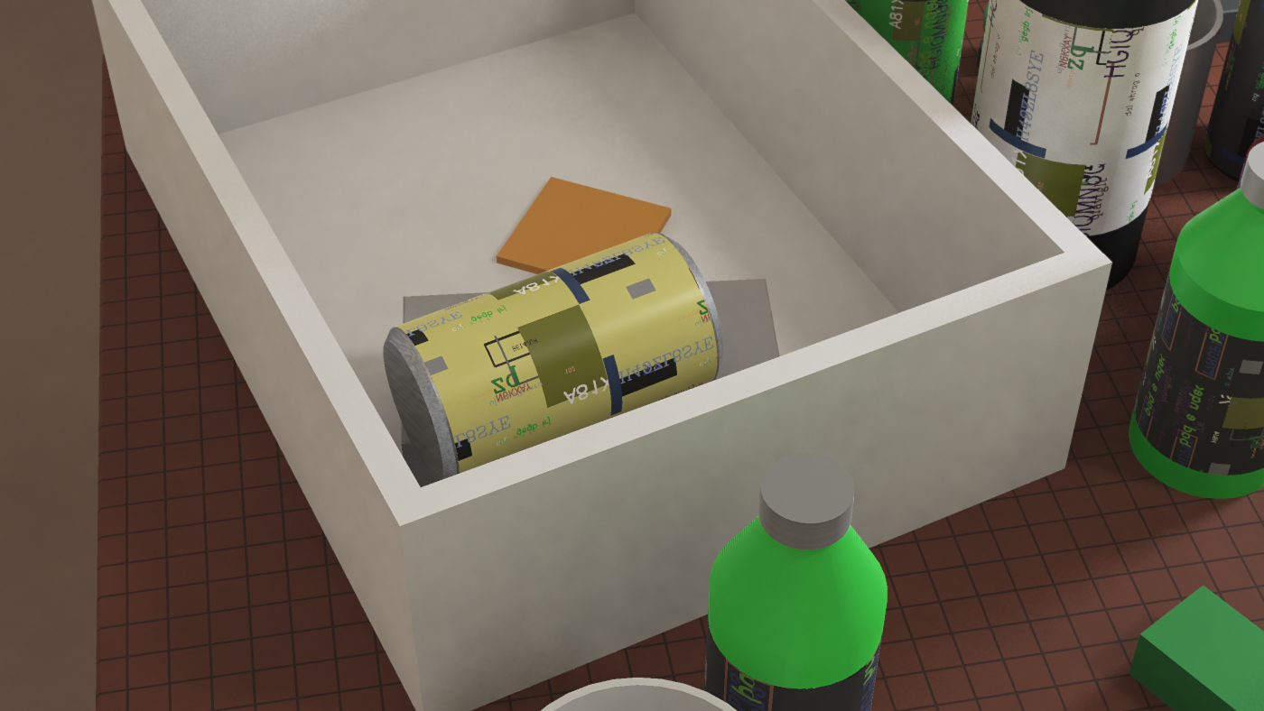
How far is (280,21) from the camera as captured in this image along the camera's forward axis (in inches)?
38.92

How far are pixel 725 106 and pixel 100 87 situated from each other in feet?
4.812

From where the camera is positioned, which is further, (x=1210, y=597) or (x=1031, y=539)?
(x=1031, y=539)

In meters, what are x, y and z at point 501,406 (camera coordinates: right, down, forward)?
(-0.049, 0.019, 0.741)

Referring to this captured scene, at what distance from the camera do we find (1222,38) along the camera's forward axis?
107.5 centimetres

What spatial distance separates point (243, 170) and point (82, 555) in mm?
909

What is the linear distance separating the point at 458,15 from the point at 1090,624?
0.469 m

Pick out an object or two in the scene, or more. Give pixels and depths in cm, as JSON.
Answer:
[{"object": "can", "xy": [553, 354], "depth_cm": 74.8}, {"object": "tile", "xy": [577, 226], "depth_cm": 95.7}]

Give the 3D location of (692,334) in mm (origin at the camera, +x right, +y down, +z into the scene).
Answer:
(24, -8, 767)

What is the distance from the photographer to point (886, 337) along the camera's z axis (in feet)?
2.424

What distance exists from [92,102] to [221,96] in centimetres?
136.6

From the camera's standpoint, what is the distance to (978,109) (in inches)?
35.41

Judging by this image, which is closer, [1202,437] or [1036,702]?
[1036,702]

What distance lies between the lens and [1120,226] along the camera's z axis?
0.906 m

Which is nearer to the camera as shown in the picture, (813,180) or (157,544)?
(157,544)

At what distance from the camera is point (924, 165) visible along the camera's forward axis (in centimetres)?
85.2

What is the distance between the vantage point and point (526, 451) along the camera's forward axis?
697 mm

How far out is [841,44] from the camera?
0.885 m
